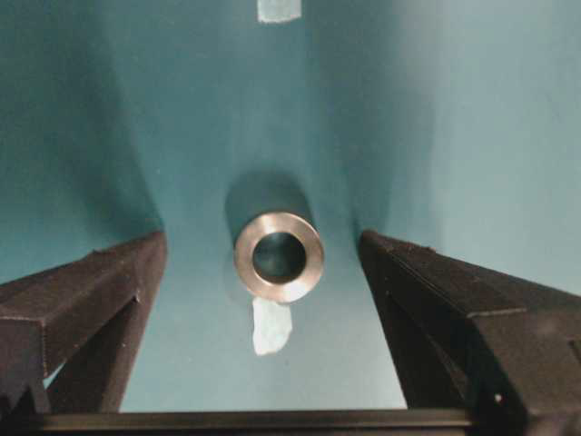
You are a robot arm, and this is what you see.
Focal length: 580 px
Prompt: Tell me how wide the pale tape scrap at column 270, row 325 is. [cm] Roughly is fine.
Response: Around 1 centimetre across.

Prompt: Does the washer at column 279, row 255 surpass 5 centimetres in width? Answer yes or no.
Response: no

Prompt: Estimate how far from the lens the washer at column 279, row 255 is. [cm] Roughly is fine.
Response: About 15 centimetres from the camera.

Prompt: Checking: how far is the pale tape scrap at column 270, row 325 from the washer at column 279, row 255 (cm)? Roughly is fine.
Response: It's about 2 centimetres.

